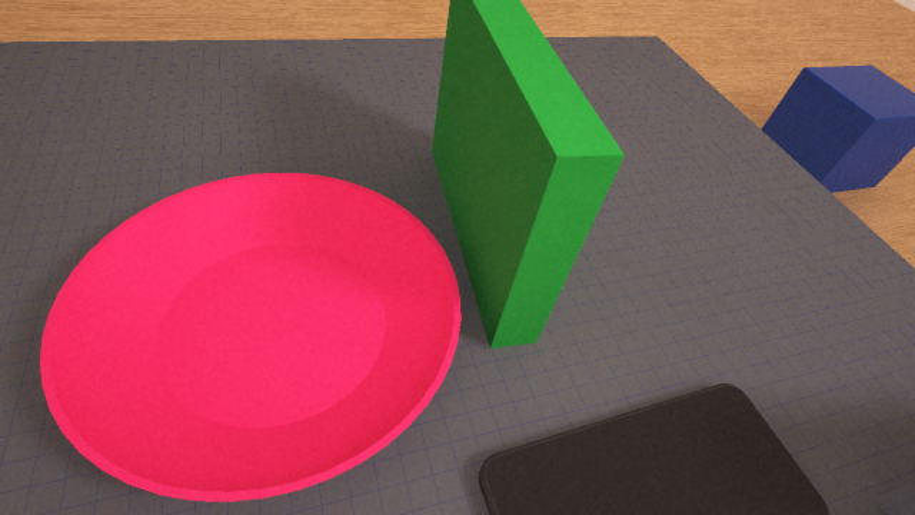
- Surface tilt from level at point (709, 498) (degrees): 0
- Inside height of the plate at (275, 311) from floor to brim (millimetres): 21
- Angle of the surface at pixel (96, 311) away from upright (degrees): 55
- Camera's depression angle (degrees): 48
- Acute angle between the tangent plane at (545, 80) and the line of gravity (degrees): 90
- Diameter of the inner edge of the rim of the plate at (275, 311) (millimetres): 167
